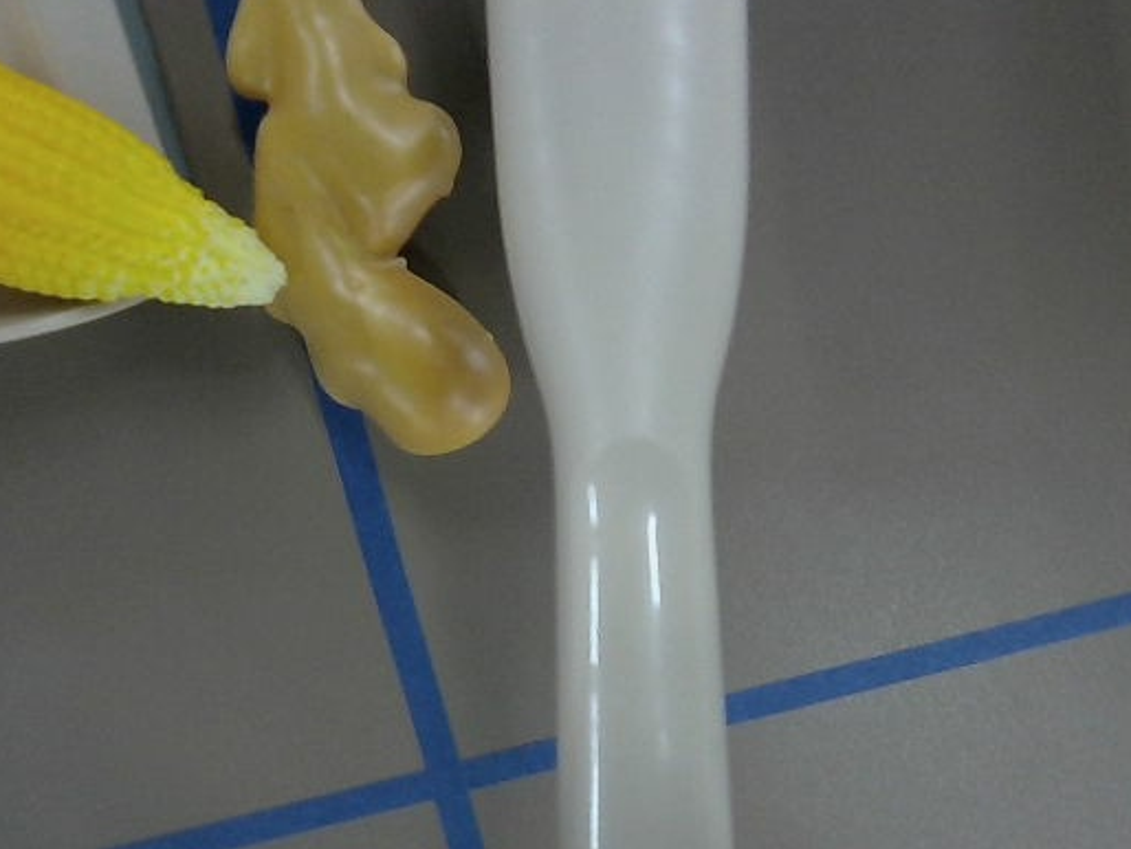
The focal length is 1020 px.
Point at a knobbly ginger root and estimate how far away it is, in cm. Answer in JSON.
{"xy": [357, 155], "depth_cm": 22.3}
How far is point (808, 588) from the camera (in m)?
0.286
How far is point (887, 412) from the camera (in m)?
0.275
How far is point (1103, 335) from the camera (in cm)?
27.4
